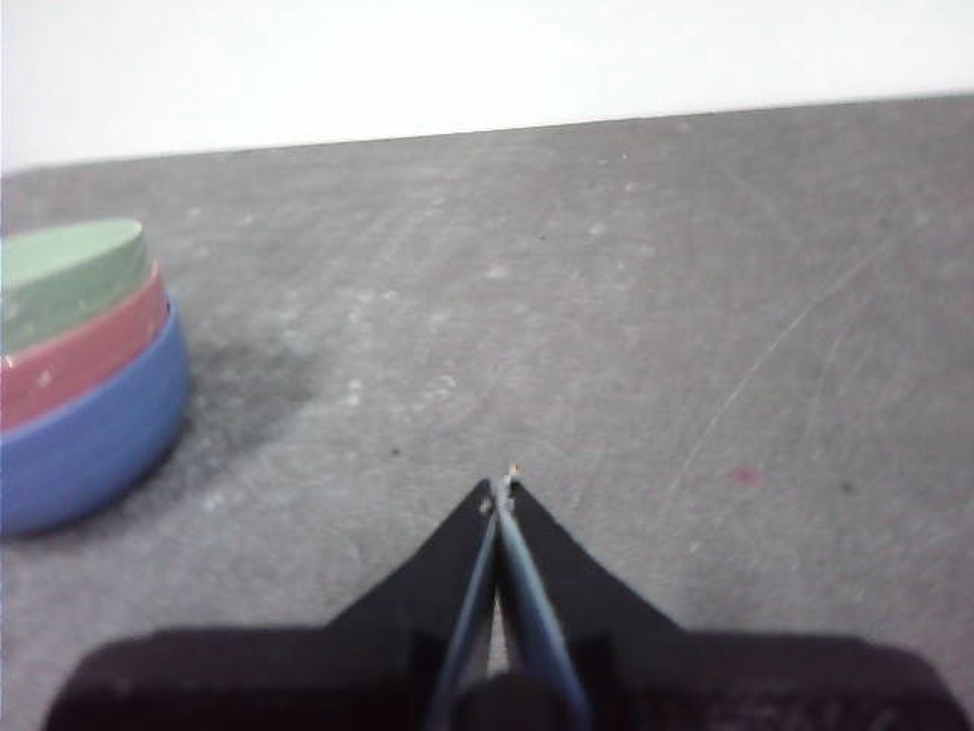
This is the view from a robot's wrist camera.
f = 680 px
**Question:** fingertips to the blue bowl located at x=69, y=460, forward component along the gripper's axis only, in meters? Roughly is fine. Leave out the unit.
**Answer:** 0.13

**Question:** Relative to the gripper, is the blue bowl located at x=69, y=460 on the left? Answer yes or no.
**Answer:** Yes

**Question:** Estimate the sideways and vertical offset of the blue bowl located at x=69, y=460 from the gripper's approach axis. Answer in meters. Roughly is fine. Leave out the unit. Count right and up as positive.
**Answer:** -0.17, -0.06

